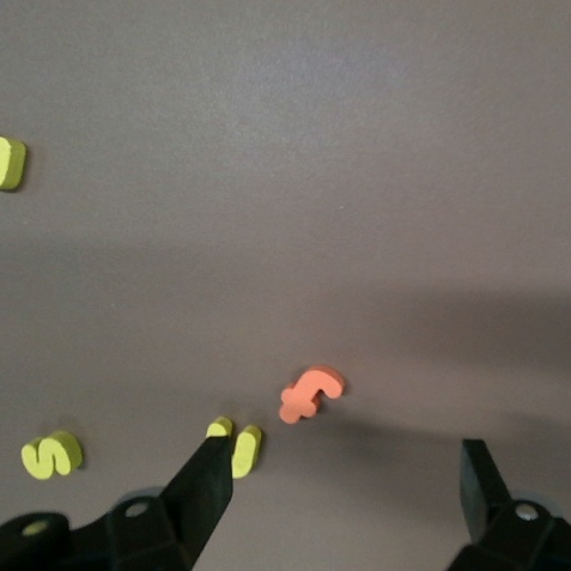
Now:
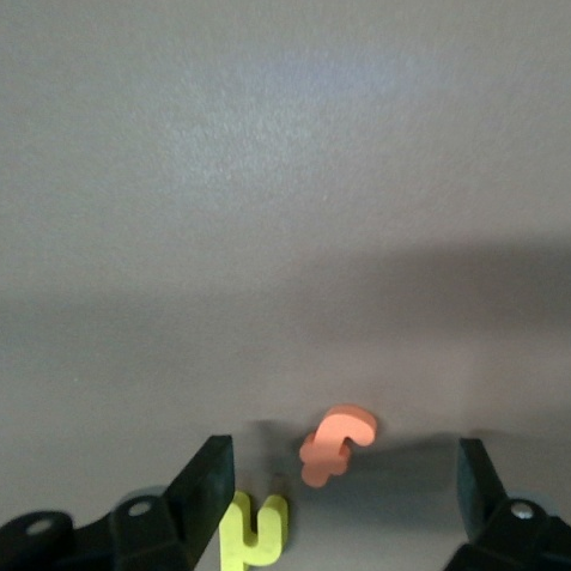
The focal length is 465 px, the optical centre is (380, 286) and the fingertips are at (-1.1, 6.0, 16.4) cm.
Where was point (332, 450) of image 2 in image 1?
[306, 397]
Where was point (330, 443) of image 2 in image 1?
[306, 392]
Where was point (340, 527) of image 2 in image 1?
[300, 456]
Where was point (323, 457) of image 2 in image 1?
[298, 402]
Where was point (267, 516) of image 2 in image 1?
[245, 439]
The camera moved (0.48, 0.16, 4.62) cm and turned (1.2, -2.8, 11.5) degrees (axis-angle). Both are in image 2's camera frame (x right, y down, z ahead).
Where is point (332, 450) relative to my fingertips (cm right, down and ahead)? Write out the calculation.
Same point in image 1: (306, 397)
Lens distortion: small
Corrected for the turn = (306, 397) rotated by (-1.2, 2.8, -11.5) degrees = (353, 417)
Parallax in y = 417 − 450 = -33 px
Pixels from centre = 417 − 286 = 131 px
Depth = (focal length × move down − pixels from centre × move ahead) / parallax = (465 × 0.16 − 131 × 4.62) / (-33) = (74.4 − 605.22) / (-33) = -530.82 / (-33) = 16.1 cm
Right of the camera = (x − centre x) × depth / focal length = (332 − 380) × 16.1 / 465 = -1.7 cm
Down from the camera = (y − centre y) × depth / focal length = (450 − 286) × 16.1 / 465 = 5.7 cm
From the fingertips = (right, down, depth) − fingertips = (-1.7, 5.7, 16.1) − (-1.1, 6.0, 16.4) = (-0.6, -0.3, -0.3) cm
If I closed now, would that point be between the fingertips? yes
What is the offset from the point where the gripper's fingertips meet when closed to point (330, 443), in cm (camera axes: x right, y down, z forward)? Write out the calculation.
Same point in image 1: (306, 392)
Lens distortion: small
Corrected for the turn = (306, 392) rotated by (-1.2, 2.8, -11.5) degrees = (352, 412)
Parallax in y = 412 − 443 = -31 px
Pixels from centre = 412 − 286 = 126 px
Depth = (focal length × move down − pixels from centre × move ahead) / parallax = (465 × 0.16 − 126 × 4.62) / (-31) = (74.4 − 582.12) / (-31) = -507.72 / (-31) = 16.4 cm
Right of the camera = (x − centre x) × depth / focal length = (330 − 380) × 16.4 / 465 = -1.8 cm
Down from the camera = (y − centre y) × depth / focal length = (443 − 286) × 16.4 / 465 = 5.5 cm
From the fingertips = (right, down, depth) − fingertips = (-1.8, 5.5, 16.4) − (-1.1, 6.0, 16.4) = (-0.7, -0.5, 0.0) cm
If I closed now, would that point be between the fingertips? yes
